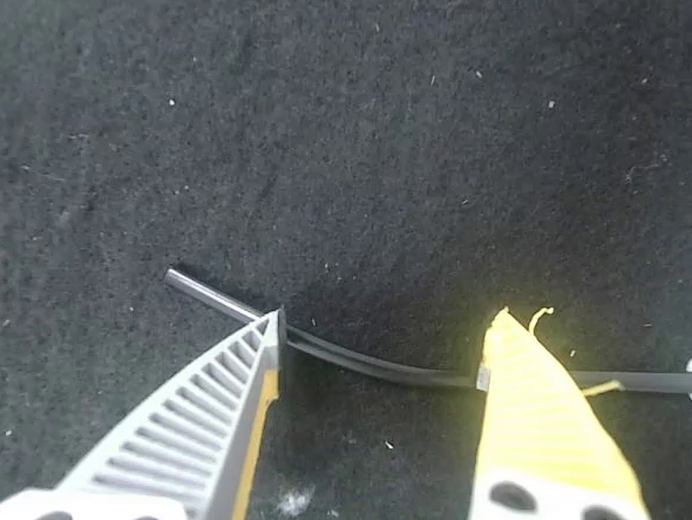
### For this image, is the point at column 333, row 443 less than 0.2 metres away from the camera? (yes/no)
Yes.

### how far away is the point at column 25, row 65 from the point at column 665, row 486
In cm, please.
Estimated: 18.9 centimetres.

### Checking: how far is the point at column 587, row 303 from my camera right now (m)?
The depth is 0.135 metres.

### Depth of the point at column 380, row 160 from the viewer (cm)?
It's about 13.1 centimetres away.

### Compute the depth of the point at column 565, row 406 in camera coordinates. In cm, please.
Approximately 9.6 centimetres.

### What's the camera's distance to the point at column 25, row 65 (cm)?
Depth: 12.6 centimetres.

